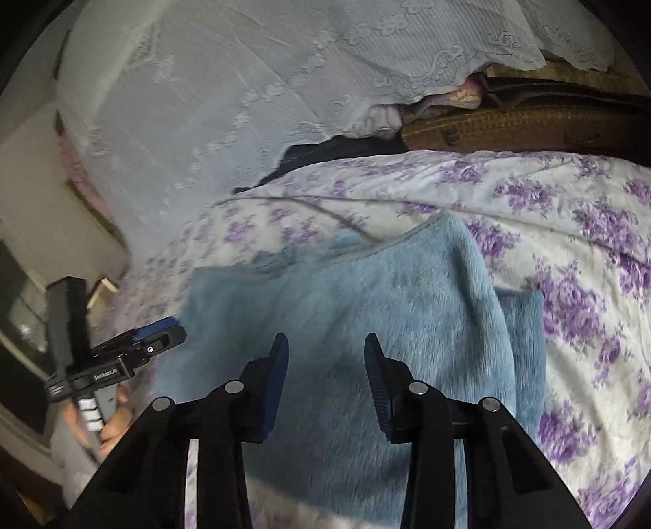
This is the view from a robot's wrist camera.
<question>Would you say the spot at pixel 121,276 lies more than 80 cm from where the camera is?
[A] Yes
[B] No</question>
<answer>[A]</answer>
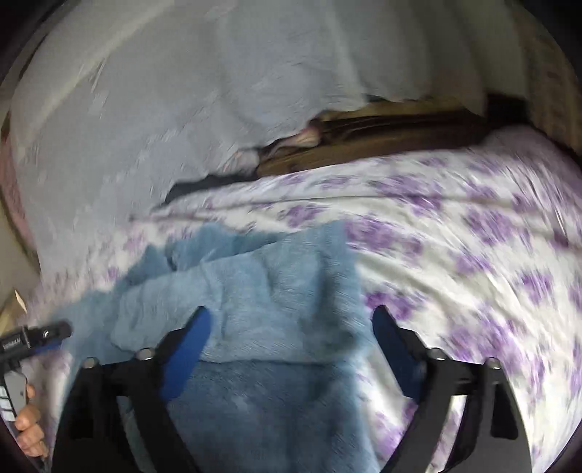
<question>Would you say the spot at pixel 119,162 lies more than 120 cm from where the camera is?
[A] Yes
[B] No</question>
<answer>[B]</answer>
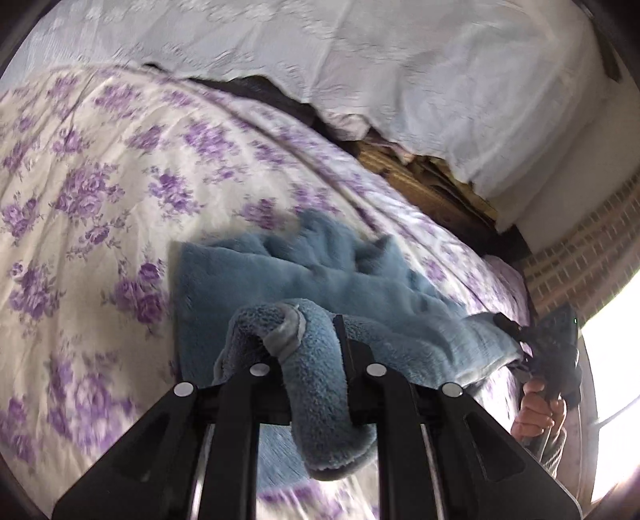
<question>Would you say the spot at pixel 307,385 lies more than 20 cm from where the camera is?
[A] Yes
[B] No</question>
<answer>[B]</answer>
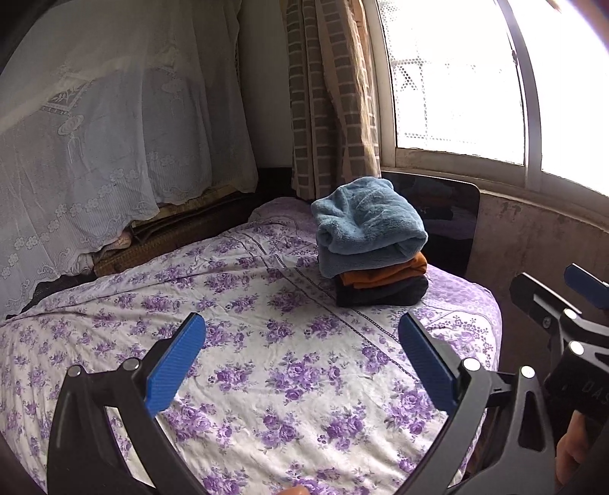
<question>Would you say the floral bedsheet at 267,366 lies more than 55 cm from where the camera is?
[A] Yes
[B] No</question>
<answer>[B]</answer>
